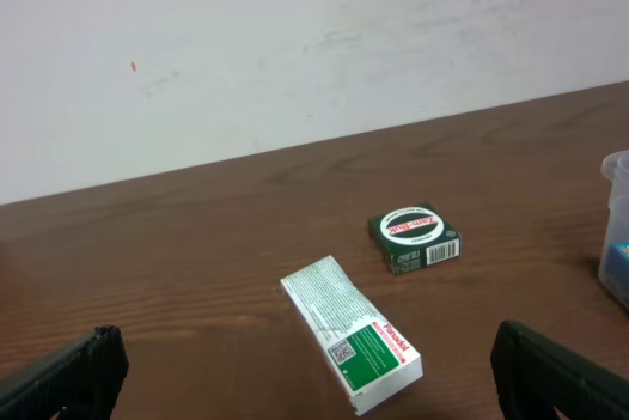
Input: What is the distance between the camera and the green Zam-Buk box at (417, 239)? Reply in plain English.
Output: The green Zam-Buk box at (417, 239) is at a depth of 334 millimeters.
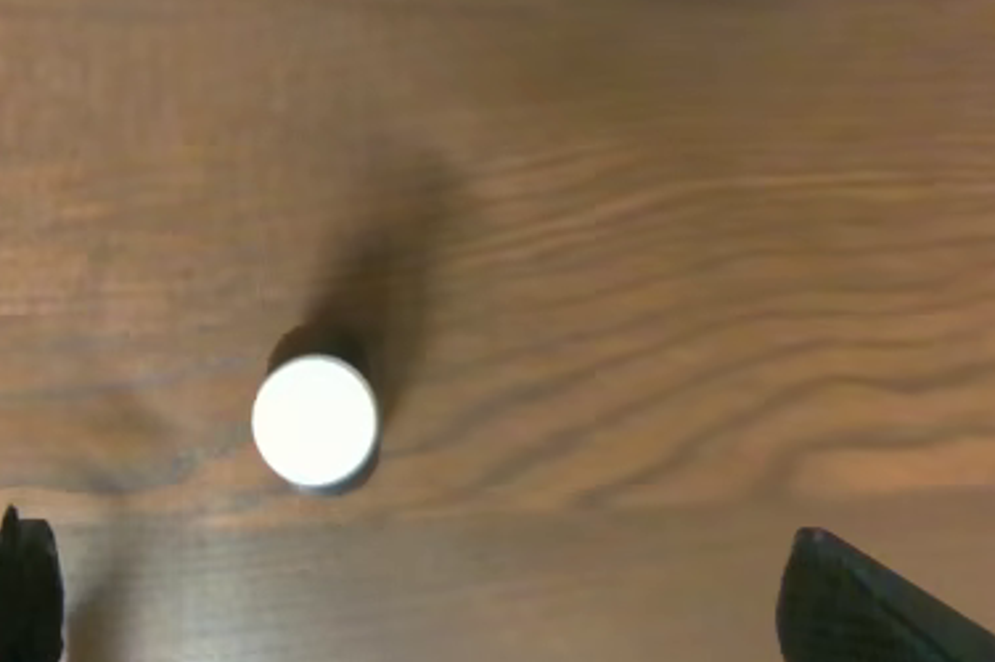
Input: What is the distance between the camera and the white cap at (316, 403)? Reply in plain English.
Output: The white cap at (316, 403) is at a depth of 209 millimeters.
